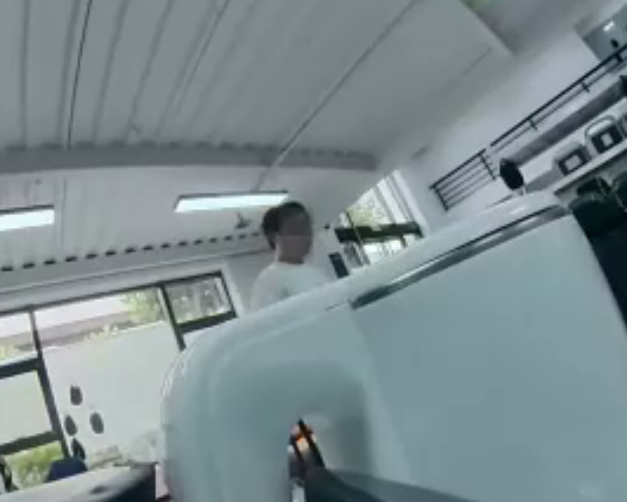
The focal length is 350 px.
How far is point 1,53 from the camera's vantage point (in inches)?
51.48

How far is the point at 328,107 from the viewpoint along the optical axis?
320.6cm

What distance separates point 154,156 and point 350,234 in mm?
3548

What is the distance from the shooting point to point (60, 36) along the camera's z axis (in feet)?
4.76

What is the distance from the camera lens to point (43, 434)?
2.84 metres

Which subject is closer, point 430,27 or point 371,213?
point 430,27

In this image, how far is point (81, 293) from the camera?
3631 mm

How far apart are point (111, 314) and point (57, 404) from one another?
1.26 metres

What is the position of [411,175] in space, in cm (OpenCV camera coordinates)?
(185.6, -142.3, 686.9)

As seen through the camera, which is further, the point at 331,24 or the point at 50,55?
the point at 331,24

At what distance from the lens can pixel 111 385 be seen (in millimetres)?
3516

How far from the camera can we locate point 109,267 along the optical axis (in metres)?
3.74

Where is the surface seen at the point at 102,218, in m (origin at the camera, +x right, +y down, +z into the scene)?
(-2.029, -0.369, 3.083)

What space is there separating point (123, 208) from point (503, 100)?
24.712 ft

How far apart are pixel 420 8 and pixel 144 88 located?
205.6cm

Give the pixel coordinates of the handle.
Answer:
[234,491]

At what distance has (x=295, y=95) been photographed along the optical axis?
112.53 inches

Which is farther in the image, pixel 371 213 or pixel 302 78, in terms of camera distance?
pixel 371 213
